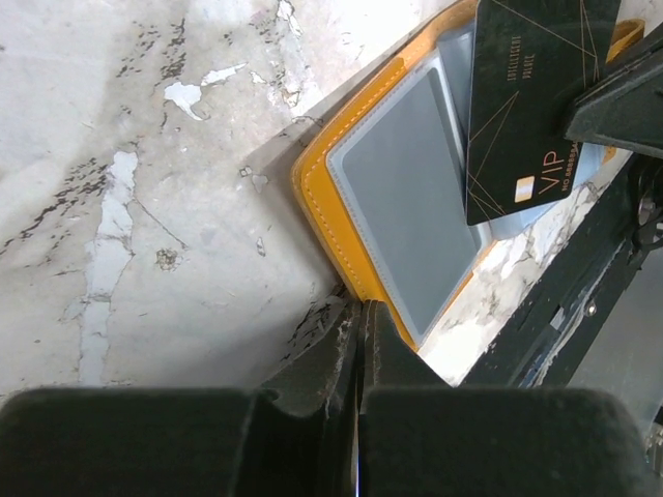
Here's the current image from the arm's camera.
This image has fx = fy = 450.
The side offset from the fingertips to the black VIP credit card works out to 6.0cm right.
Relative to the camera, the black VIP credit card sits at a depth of 15.1cm.
